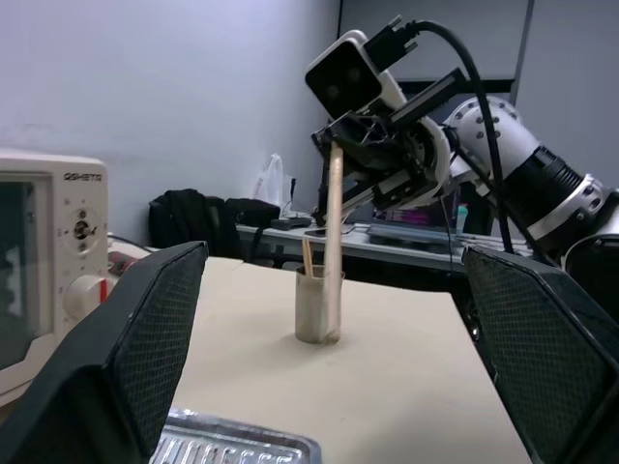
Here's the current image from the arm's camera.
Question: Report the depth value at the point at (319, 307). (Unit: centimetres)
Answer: 46.0 centimetres

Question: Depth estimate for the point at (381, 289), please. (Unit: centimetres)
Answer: 71.3 centimetres

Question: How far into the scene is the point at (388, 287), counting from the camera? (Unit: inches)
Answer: 28.5 inches

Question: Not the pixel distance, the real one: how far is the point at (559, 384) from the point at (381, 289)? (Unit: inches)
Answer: 25.9 inches

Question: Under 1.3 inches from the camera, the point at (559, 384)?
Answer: no

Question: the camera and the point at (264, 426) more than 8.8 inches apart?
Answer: yes

